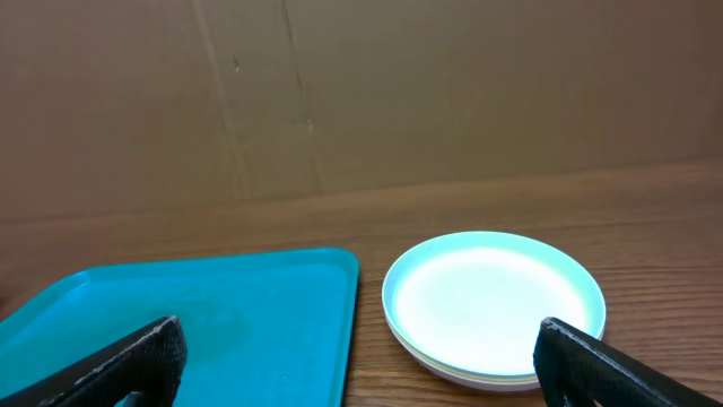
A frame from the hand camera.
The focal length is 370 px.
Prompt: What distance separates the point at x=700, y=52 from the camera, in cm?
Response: 48.2

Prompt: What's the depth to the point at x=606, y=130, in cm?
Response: 54.2

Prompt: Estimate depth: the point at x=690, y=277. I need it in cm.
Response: 33.5

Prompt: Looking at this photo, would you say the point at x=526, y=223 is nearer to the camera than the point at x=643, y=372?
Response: No

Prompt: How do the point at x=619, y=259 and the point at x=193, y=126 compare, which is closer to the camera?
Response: point at x=619, y=259

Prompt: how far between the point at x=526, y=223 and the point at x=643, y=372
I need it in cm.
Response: 42.7

